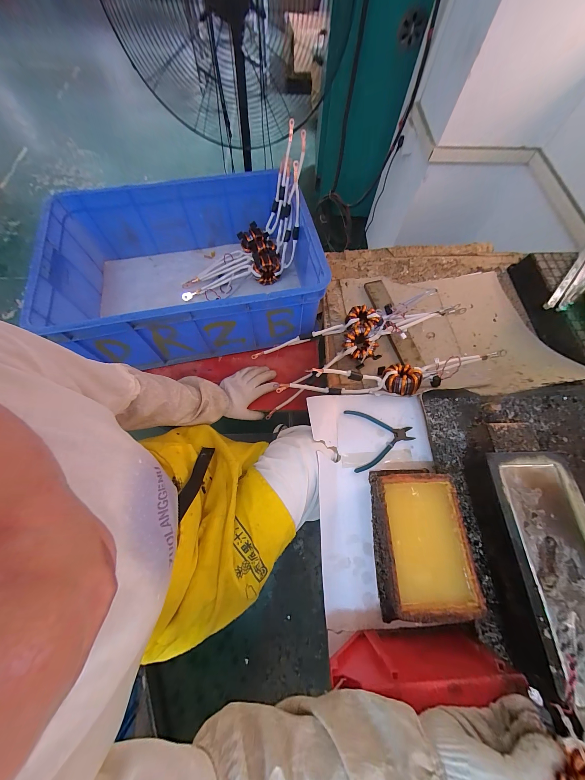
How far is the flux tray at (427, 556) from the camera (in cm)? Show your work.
Opposite edges: (428, 471), (428, 624)
Actual span ≈ 26.1 cm
Span in the image = 624 − 471 = 153 px
Focal length ≈ 260 px
Depth = focal length × actual span / span in the image = 260 × 26.1 / 153 = 44.4 cm
